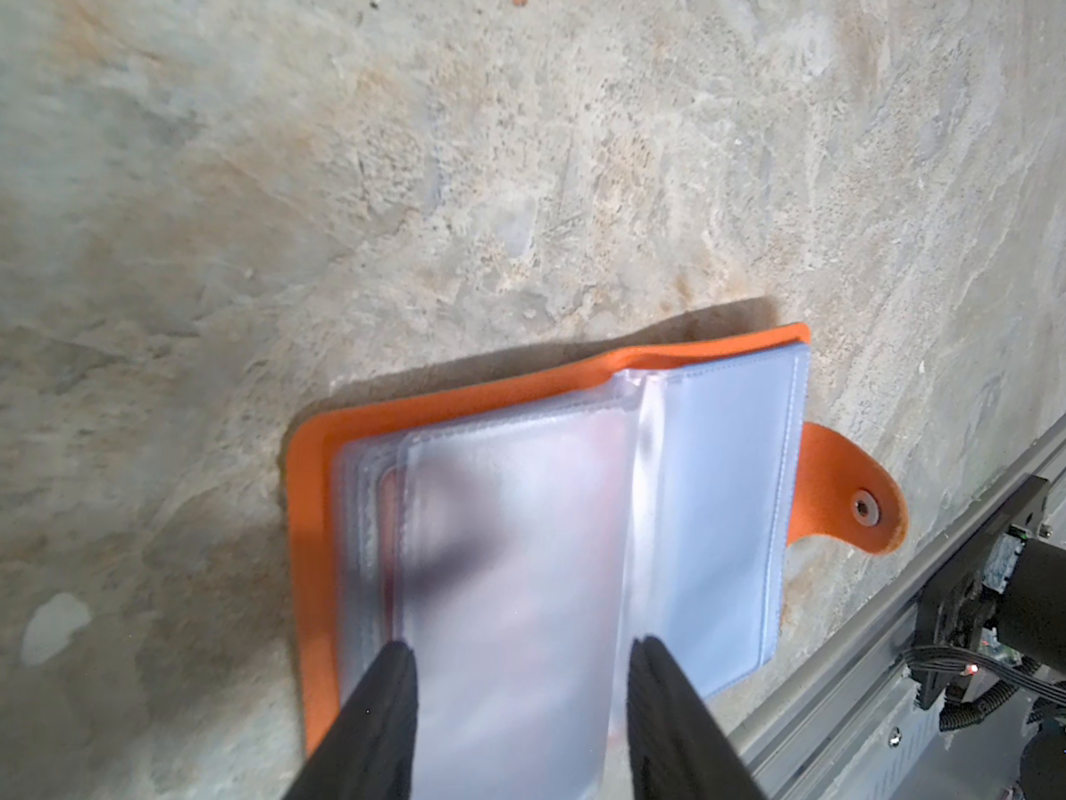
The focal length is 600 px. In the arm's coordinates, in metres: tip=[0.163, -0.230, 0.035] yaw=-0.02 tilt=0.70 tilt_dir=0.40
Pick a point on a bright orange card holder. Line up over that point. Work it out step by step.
Bright orange card holder: at (833, 473)
Going straight down, the gripper lands at: (456, 616)
Offset right in the image: about 0.133 m
Offset up in the image: about -0.009 m (measured in the arm's xy plane; from this camera angle, the point appears above the landing spot)
Image right, in the arm's axes = (cos(yaw), sin(yaw)) = (cos(-0.02), sin(-0.02)) = (1.000, -0.020)
Image up, in the arm's axes = (-sin(yaw), cos(yaw)) = (0.020, 1.000)
Move = offset right * image right + offset up * image up = 0.133 * (1.000, -0.020) + (-0.009) * (0.020, 1.000) = (0.133, -0.012) m
New position = tip + move = (0.163, -0.230) + (0.133, -0.012) = (0.296, -0.242) m
Length of the move = sqrt(0.133^2 + (-0.012)^2) = 0.134 m
Lined up to begin with (within 0.02 m)? 0.134 >= 0.02, so no
